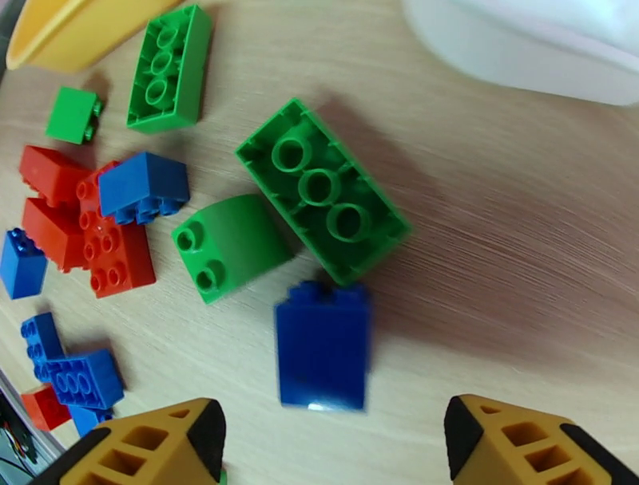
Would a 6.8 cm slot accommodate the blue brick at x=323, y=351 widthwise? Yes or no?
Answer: yes
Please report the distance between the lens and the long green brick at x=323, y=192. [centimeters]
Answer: about 11.8 cm
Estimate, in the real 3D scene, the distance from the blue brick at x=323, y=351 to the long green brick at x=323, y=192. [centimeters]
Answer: about 5.4 cm
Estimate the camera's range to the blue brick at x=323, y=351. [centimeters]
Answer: about 10.8 cm
